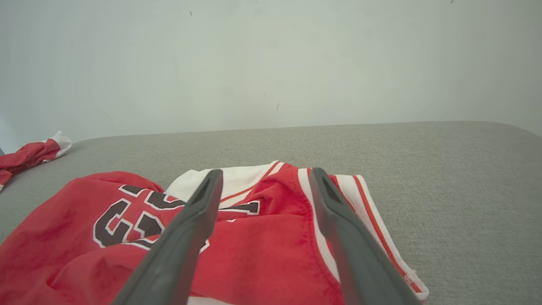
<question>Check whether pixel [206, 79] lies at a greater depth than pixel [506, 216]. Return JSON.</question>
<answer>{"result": true}</answer>
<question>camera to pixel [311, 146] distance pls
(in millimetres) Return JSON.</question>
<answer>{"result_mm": 351}</answer>
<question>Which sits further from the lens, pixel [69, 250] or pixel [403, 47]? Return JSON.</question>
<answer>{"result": "pixel [403, 47]"}</answer>
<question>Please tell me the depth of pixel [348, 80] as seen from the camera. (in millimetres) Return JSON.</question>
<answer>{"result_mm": 555}</answer>
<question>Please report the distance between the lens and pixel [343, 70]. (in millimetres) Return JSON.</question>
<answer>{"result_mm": 547}</answer>
